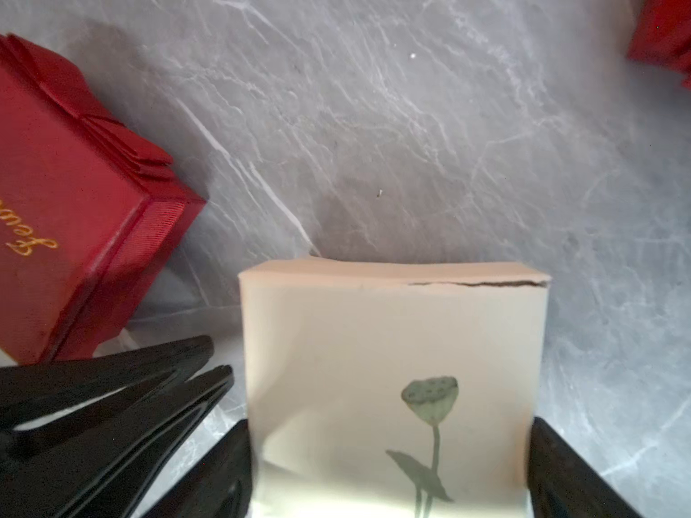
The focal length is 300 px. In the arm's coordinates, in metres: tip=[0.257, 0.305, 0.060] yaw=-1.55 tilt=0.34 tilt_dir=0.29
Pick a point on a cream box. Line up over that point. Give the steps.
Cream box: at (389, 354)
Where the gripper would land: (392, 435)
Error right in the image ~ 0.000 m
Error up in the image ~ 0.027 m
Image right, in the arm's axes = (cos(yaw), sin(yaw)) = (cos(-1.55), sin(-1.55)) = (0.021, -1.000)
Image up, in the arm's axes = (-sin(yaw), cos(yaw)) = (1.000, 0.021)
Move = error right * image right + error up * image up = 0.000 * (0.021, -1.000) + 0.027 * (1.000, 0.021) = (0.027, 0.001) m
Target = tip + move = (0.257, 0.305) + (0.027, 0.001) = (0.284, 0.306) m
Distance to move = sqrt(0.027**2 + 0.001**2) = 0.027 m
Lined up before moving (within 0.02 m)? 0.027 >= 0.02, so no
